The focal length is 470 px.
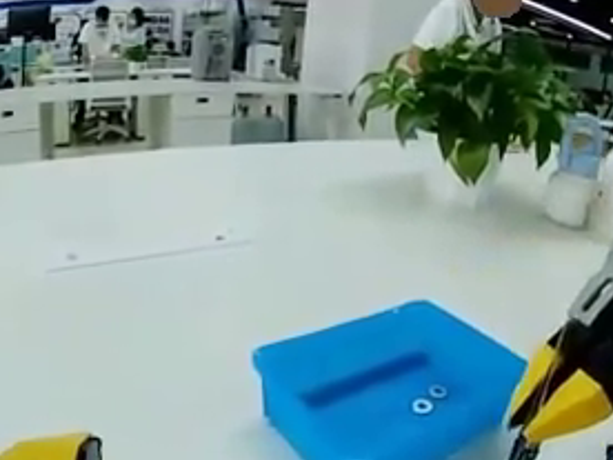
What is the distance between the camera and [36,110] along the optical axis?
2.168m

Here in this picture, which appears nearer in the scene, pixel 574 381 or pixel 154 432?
pixel 574 381

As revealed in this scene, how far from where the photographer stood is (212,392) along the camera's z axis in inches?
13.57

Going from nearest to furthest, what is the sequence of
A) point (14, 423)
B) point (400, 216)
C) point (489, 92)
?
point (14, 423)
point (489, 92)
point (400, 216)

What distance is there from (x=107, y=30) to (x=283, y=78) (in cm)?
270.9

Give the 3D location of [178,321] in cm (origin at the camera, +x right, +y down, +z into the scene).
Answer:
(-12.4, 8.7, 43.4)

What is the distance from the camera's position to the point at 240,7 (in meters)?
5.211

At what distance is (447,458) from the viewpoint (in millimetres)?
286

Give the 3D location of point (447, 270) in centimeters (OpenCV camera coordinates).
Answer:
(17.8, 5.2, 57.2)

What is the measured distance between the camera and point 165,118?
8.806ft

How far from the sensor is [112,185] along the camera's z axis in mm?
808

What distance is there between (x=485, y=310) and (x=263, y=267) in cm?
25.9

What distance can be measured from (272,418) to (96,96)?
2729mm

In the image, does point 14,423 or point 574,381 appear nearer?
point 574,381

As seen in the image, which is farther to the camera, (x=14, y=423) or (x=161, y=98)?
(x=161, y=98)

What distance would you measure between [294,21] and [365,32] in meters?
2.541

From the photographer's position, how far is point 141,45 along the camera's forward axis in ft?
15.792

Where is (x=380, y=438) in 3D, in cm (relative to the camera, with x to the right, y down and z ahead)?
(4.9, 14.7, 30.2)

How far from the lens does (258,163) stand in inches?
39.92

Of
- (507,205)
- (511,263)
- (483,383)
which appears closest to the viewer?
(483,383)

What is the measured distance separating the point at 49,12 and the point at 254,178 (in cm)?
475.8

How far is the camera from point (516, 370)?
1.012ft

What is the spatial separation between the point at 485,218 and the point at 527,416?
1.950 ft
